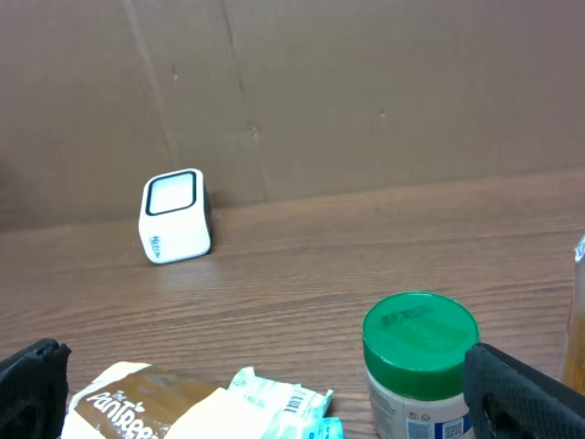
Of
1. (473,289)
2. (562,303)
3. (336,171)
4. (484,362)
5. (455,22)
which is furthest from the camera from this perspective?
(336,171)

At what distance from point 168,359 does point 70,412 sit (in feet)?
0.416

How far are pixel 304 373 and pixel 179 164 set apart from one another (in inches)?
17.27

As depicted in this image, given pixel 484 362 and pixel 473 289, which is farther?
pixel 473 289

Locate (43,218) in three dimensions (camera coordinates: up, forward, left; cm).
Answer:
(0.1, 75.1, 49.0)

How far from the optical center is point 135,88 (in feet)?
1.975

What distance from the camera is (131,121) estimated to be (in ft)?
2.060

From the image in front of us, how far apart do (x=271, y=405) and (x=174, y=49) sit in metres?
0.502

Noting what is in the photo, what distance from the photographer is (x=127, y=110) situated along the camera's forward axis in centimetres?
62.0

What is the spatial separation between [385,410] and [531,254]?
0.272 meters

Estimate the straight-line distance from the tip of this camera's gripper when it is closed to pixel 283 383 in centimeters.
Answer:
21.8

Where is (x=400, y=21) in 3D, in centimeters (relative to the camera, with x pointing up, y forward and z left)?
(25.4, 51.1, -13.8)

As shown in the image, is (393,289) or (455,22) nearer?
(393,289)

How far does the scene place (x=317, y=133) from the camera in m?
0.592

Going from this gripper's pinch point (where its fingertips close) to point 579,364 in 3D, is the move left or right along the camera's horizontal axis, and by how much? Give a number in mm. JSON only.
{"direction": "right", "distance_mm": 163}

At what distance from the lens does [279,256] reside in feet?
1.613

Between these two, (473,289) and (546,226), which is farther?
(546,226)

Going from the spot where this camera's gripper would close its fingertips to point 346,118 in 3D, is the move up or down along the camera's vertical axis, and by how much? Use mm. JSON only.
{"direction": "up", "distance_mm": 180}

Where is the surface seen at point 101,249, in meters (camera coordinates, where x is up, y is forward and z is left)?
(-0.047, 0.608, 0.300)

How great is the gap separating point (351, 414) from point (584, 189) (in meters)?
0.428

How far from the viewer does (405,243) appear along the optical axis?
0.469m

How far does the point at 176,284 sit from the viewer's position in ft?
1.562

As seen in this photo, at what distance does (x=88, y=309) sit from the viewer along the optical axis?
1.523 ft

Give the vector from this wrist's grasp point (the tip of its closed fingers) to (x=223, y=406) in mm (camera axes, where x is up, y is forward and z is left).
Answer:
(-81, 147, 38)

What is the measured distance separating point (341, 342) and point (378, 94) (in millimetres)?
357

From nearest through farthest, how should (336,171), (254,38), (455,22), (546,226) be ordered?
(546,226)
(455,22)
(254,38)
(336,171)

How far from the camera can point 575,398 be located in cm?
7.0
